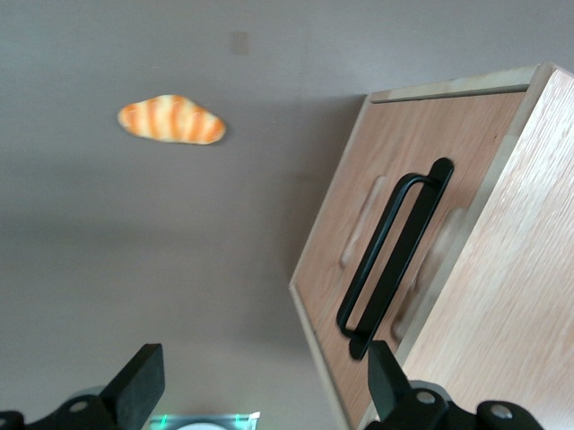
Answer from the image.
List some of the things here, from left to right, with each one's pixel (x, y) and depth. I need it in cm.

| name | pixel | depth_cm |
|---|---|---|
| orange striped bread | [169, 118] | 45.5 |
| wooden cabinet | [494, 128] | 25.8 |

